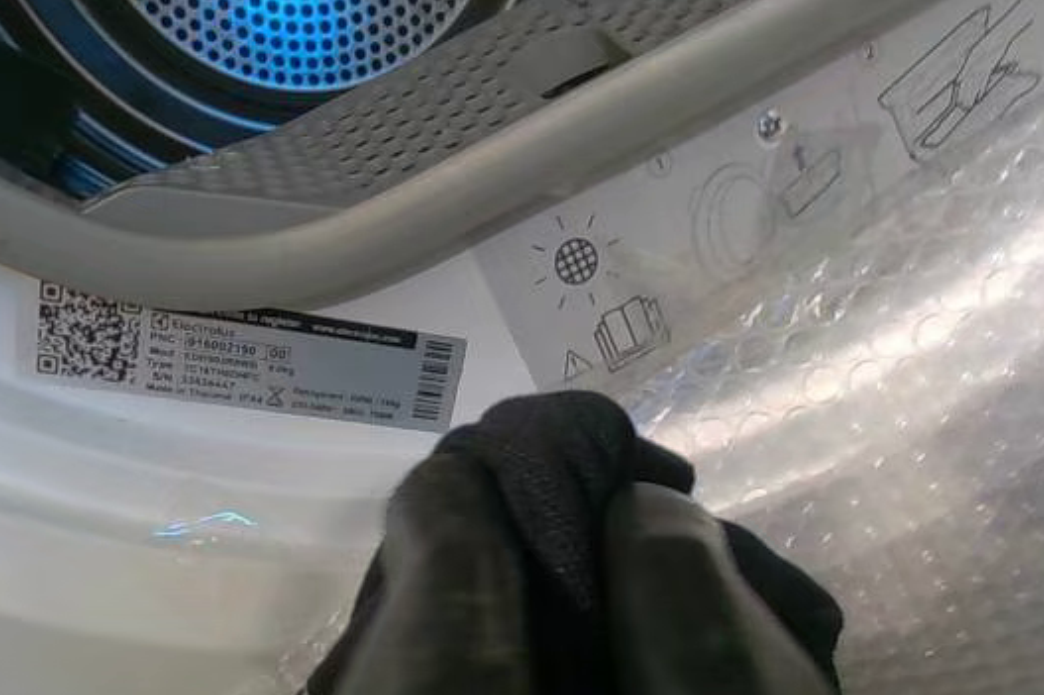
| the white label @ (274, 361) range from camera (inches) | 6.5 |
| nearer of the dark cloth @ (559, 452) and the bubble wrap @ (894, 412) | dark cloth |
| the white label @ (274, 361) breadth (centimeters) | 2.0 |
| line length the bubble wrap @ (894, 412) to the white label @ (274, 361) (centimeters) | 13.1 |
